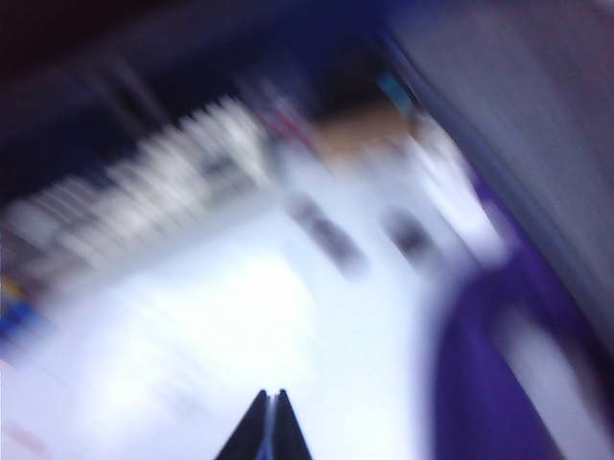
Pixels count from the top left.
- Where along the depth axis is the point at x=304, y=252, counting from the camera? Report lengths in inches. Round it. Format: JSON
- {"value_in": 16}
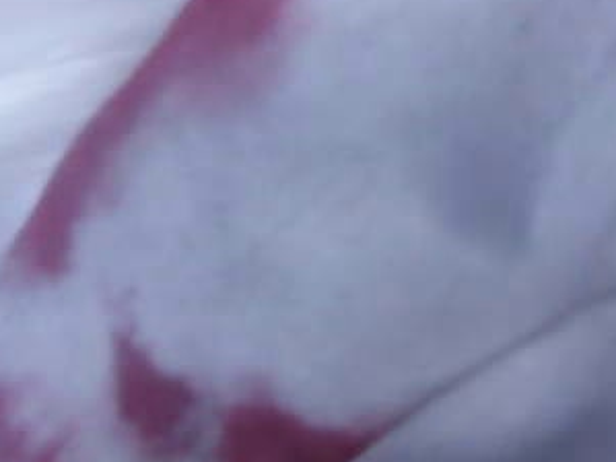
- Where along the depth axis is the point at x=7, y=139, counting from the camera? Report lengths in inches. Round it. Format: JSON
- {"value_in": 4}
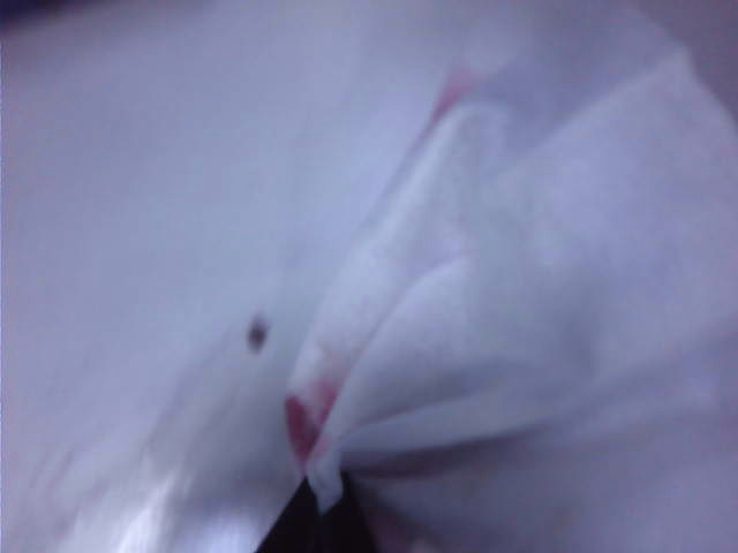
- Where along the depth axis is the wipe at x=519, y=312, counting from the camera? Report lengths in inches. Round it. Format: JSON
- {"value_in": 4}
